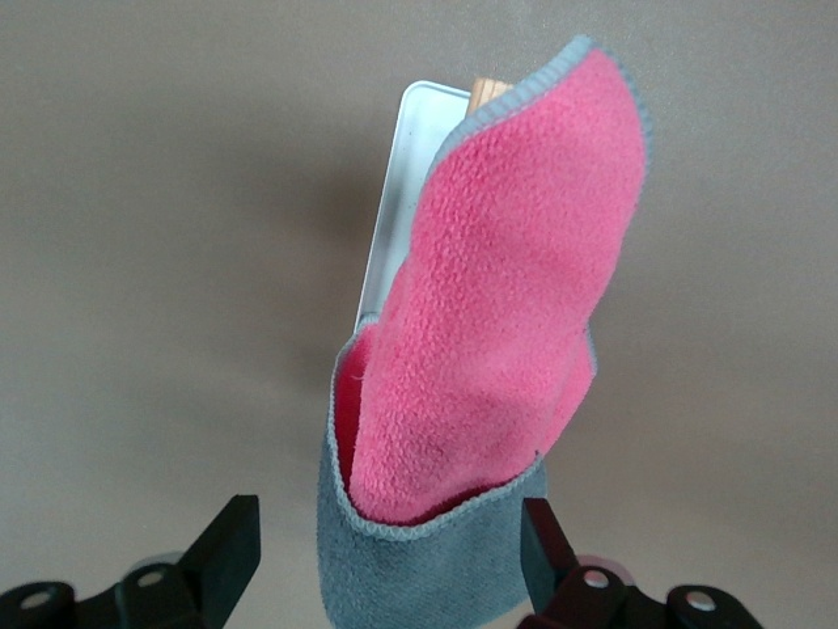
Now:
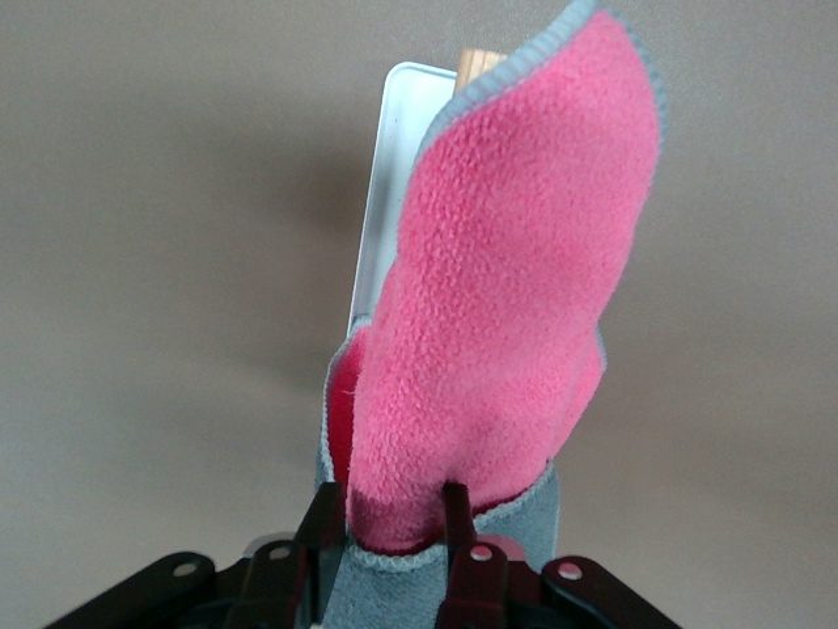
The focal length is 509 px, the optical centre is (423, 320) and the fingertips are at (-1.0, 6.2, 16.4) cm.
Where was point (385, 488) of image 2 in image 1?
[389, 463]
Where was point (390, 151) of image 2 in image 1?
[404, 161]
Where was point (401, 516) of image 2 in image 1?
[401, 490]
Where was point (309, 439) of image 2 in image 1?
[310, 431]
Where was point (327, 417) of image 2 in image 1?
[334, 403]
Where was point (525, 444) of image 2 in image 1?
[516, 432]
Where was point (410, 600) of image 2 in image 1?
[405, 570]
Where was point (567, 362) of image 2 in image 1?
[557, 358]
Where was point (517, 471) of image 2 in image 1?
[509, 457]
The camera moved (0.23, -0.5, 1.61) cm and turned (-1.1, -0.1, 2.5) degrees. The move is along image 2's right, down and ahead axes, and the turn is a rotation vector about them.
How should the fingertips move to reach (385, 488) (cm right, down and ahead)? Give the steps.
Same point in image 1: (389, 463)
Lens distortion: small
With the camera's turn undone = (389, 463) rotated by (1.1, 0.1, -2.5) degrees = (396, 454)
Shift in y = 454 - 488 = -34 px
Pixels from centre = 454 - 320 = 134 px
Depth = (focal length × move down - pixels from centre × move ahead) / shift = (509 × (-0.5) - 134 × 1.61) / (-34) = (-254.5 - 215.74) / (-34) = -470.24 / (-34) = 13.8 cm
Right of the camera = (x - centre x) × depth / focal length = (385 - 423) × 13.8 / 509 = -1.0 cm
Down from the camera = (y - centre y) × depth / focal length = (488 - 320) × 13.8 / 509 = 4.6 cm
Offset = (right, down, depth) - fingertips = (-1.0, 4.6, 13.8) - (-1.0, 6.2, 16.4) = (0.0, -1.6, -2.6) cm
Between the fingers? no
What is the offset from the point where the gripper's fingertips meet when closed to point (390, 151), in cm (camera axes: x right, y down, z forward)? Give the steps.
Same point in image 1: (404, 161)
Lens distortion: small
With the camera's turn undone = (404, 161) rotated by (1.1, 0.1, -2.5) degrees = (398, 151)
Shift in x = 398 - 390 = 8 px, too small to triangulate
Estimated depth ≈ 23.5 cm
Right of the camera = (x - centre x) × depth / focal length = (390 - 423) × 23.5 / 509 = -1.5 cm
Down from the camera = (y - centre y) × depth / focal length = (151 - 320) × 23.5 / 509 = -7.8 cm
Offset = (right, down, depth) - fingertips = (-1.5, -7.8, 23.5) - (-1.0, 6.2, 16.4) = (-0.5, -14.0, 7.1) cm
Between the fingers? no
